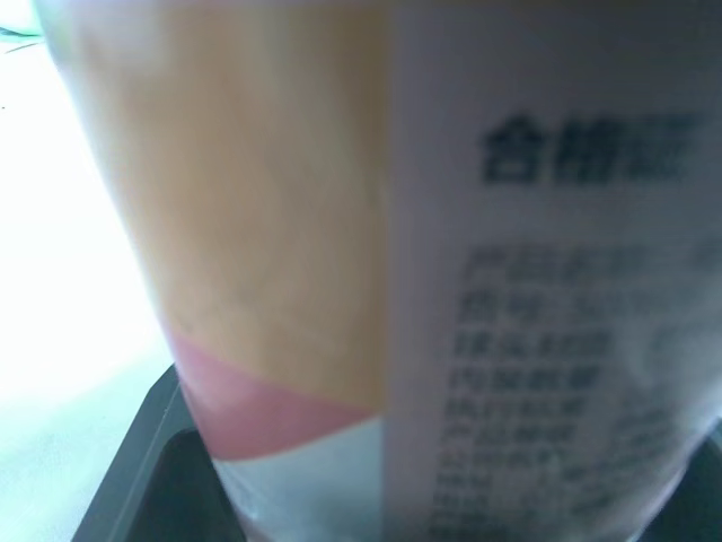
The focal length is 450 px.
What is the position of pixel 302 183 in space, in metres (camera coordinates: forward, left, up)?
(0.046, 0.006, 0.009)

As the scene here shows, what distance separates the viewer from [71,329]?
0.452 ft

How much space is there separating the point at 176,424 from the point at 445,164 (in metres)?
0.054

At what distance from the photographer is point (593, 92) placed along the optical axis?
1.61 inches

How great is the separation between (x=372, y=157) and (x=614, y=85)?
0.076ft

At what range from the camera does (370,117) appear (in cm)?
4.3

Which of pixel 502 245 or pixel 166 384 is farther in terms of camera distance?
pixel 166 384

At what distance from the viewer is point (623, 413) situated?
5.6 cm

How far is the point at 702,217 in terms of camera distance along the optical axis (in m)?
0.045

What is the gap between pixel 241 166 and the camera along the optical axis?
0.154 feet

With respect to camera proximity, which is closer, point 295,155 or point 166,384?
point 295,155

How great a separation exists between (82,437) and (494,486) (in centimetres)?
9.9

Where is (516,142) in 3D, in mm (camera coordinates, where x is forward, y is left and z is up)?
(42, -15, 12)

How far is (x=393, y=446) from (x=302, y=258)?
2.7cm

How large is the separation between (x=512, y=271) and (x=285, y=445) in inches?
1.52

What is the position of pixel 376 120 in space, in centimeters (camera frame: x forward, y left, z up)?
(4.3, -0.1, 1.4)

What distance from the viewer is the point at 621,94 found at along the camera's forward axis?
0.041 meters

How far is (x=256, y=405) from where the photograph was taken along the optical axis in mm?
60

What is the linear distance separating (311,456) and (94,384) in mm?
90

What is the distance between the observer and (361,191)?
1.78 inches

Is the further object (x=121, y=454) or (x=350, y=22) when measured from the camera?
(x=121, y=454)
